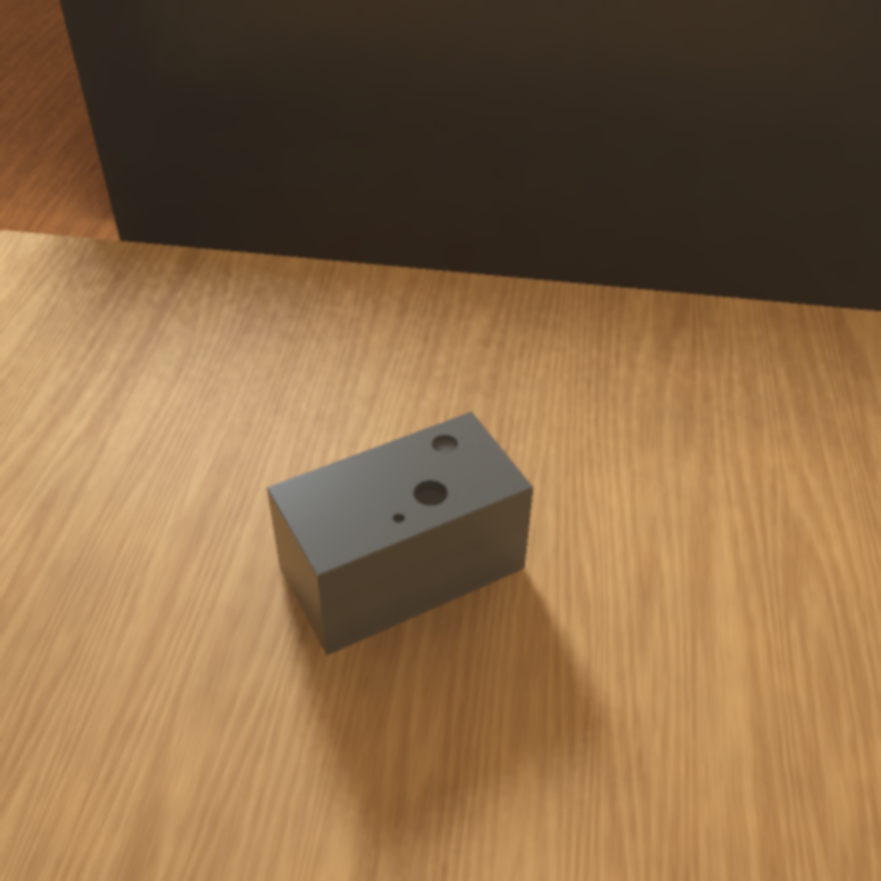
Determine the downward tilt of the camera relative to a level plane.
45 degrees
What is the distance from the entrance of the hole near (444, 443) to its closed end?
0.4 centimeters
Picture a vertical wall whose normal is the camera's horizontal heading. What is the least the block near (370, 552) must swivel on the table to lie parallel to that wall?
29 degrees
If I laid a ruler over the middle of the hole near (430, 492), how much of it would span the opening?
1.9 centimeters
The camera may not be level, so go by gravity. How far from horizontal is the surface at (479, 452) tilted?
0 degrees
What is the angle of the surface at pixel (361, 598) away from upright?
0 degrees
